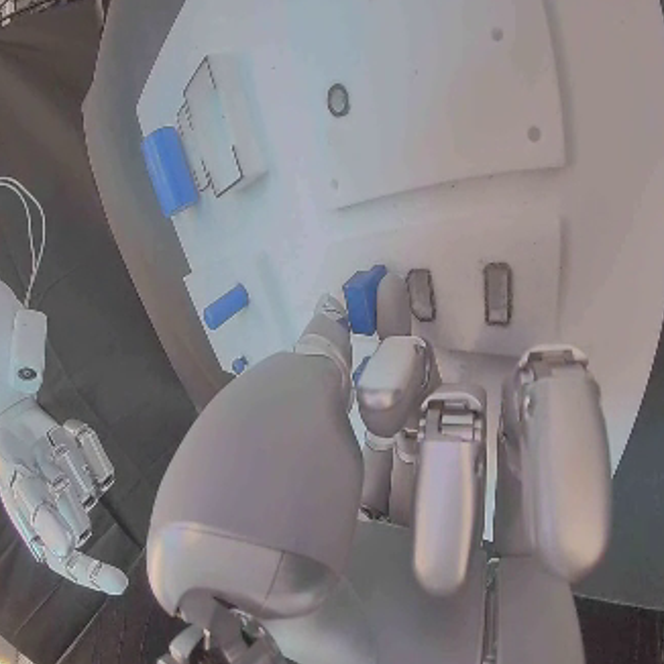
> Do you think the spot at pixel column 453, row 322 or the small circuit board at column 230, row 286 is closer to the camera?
not found
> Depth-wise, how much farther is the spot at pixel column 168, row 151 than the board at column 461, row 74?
0.116 m
